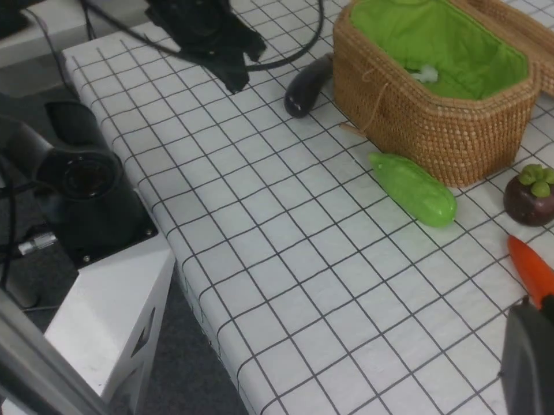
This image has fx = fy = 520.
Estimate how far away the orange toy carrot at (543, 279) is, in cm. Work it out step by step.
Actual size ~ 3.4 cm
Edges: (528, 293), (553, 272)
Apparent size = sqrt((553 - 528)**2 + (293 - 272)**2) = 33 px
Distance from the camera = focal length * actual size / apparent size = 520 * 3.4 / 33 = 53.6 cm
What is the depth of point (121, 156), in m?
0.699
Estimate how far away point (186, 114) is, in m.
0.751
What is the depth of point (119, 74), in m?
0.813
